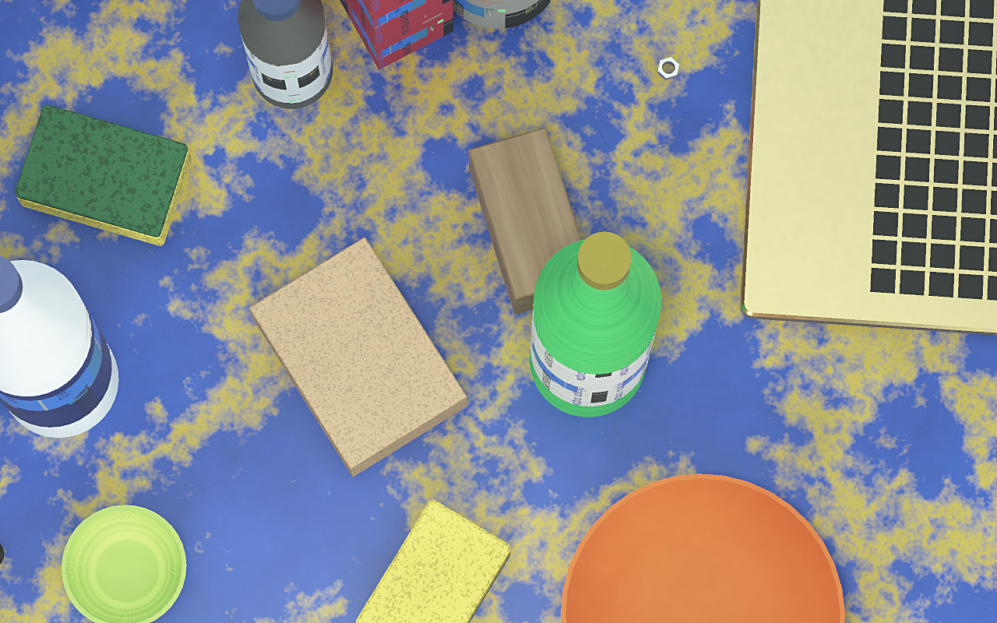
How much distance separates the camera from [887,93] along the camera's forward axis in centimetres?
215.1

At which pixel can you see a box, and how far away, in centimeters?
(358, 357), 209.0 centimeters

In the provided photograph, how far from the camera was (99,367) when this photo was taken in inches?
79.84

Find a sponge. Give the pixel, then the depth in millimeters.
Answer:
[103,174], 2119 millimeters

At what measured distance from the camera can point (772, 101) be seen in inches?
84.67

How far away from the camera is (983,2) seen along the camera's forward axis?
2164mm

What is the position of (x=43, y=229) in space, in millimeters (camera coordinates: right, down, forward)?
(-298, -54, 2143)

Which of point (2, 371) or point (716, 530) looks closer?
point (2, 371)

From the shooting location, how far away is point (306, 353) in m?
2.090

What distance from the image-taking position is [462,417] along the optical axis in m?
2.119

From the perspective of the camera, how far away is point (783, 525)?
6.810 ft

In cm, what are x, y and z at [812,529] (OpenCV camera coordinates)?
(19.8, 13.8, 206.3)

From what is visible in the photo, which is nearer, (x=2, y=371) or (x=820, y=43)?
(x=2, y=371)

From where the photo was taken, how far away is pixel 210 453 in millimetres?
2113

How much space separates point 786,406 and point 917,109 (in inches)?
8.49

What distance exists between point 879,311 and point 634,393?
0.168m

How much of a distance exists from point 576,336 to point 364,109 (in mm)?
314

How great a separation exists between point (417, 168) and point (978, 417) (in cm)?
40.1
